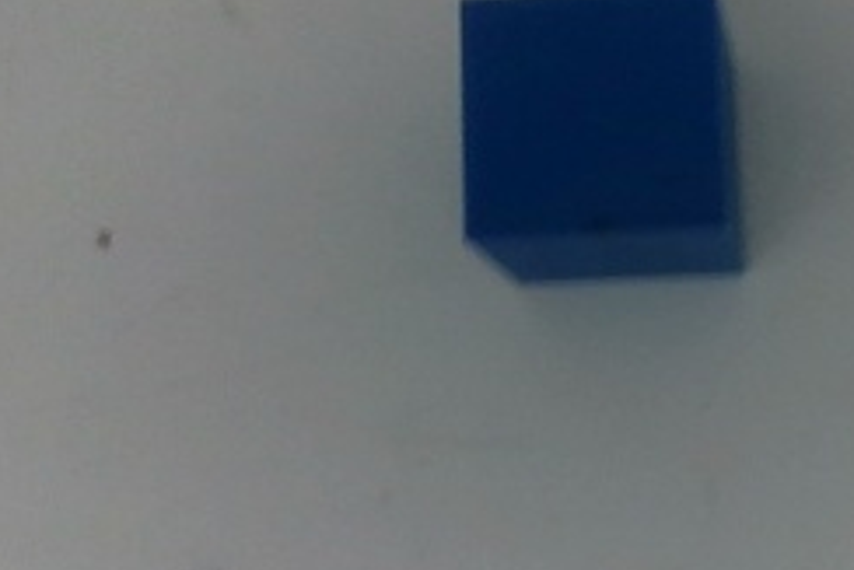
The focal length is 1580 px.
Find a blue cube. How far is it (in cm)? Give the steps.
Pixel: (596, 64)
Edges: (462, 141), (734, 127)
Apparent size = sqrt((734 - 462)^2 + (141 - 127)^2) = 272 px
Real size: about 5.2 cm
Distance from the camera = focal length * real size / apparent size = 1580 * 5.2 / 272 = 30.2 cm
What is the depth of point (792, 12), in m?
0.353
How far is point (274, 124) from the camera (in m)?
0.363
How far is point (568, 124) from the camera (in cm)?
30.1
